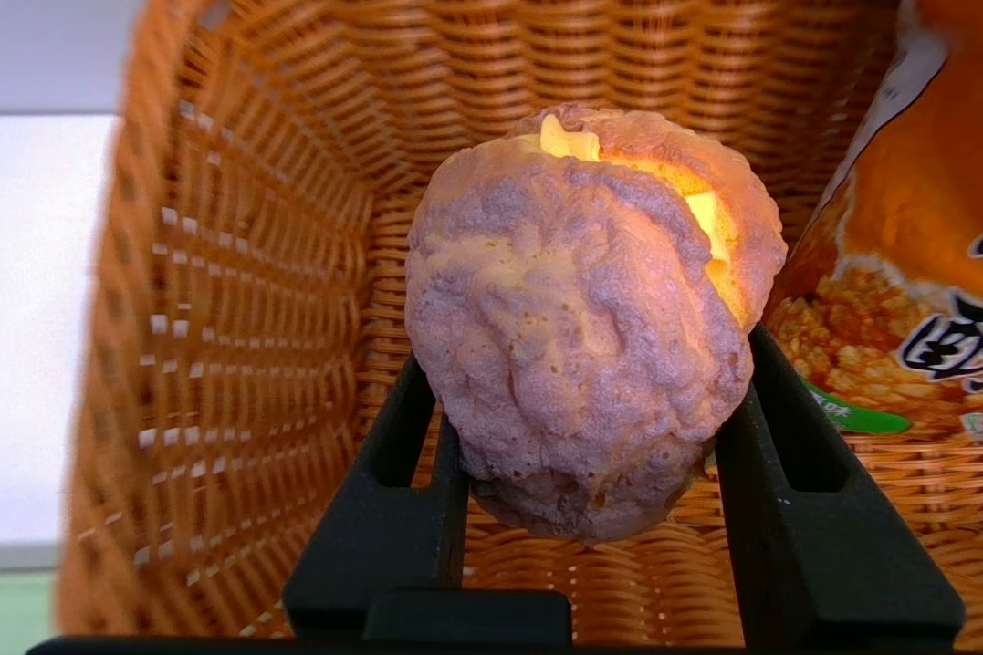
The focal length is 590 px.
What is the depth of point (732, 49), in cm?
16.3
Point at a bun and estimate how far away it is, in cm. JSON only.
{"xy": [584, 317], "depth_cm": 8.3}
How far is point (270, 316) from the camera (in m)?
0.17
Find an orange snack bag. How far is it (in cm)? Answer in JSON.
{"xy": [967, 271], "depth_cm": 12.2}
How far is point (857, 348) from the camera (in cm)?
14.4
